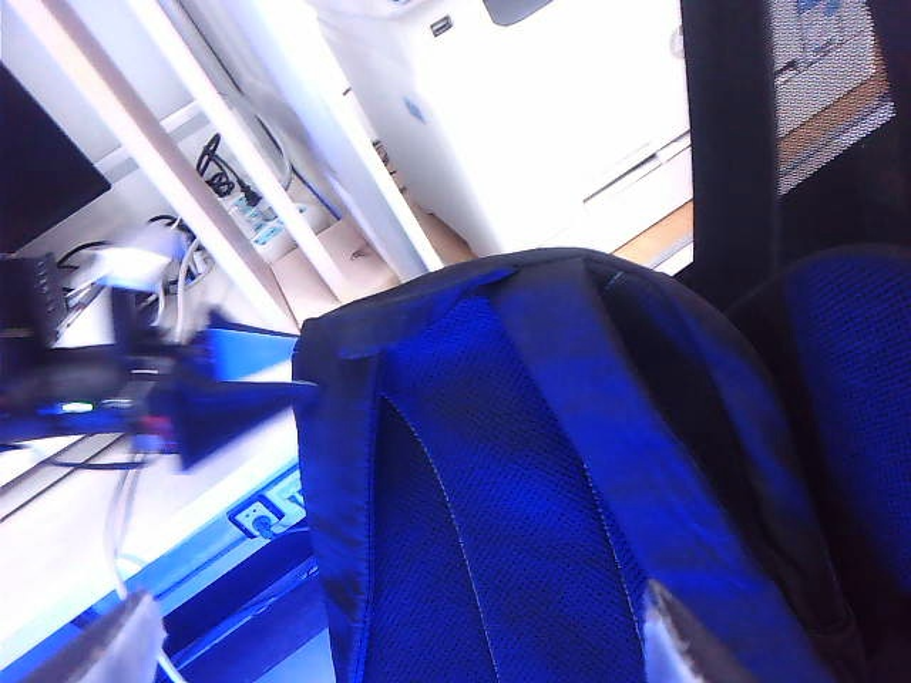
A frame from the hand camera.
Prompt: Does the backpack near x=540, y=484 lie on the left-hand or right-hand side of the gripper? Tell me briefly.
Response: The backpack near x=540, y=484 lies to the gripper's right.

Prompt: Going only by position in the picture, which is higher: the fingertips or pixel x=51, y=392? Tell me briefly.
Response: Pixel x=51, y=392 is higher in the picture.

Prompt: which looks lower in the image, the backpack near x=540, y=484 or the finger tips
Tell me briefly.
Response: In the image, the finger tips appear lower than the backpack near x=540, y=484.

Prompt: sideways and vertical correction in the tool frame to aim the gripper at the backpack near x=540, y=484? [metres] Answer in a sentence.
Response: Move the gripper 0.052 meters to the right and 0.210 meters down.

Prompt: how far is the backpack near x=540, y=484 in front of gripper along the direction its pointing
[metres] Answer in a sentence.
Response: Depth-wise, along the approach, the backpack near x=540, y=484 lies in front of the fingers by 0.240 meters.

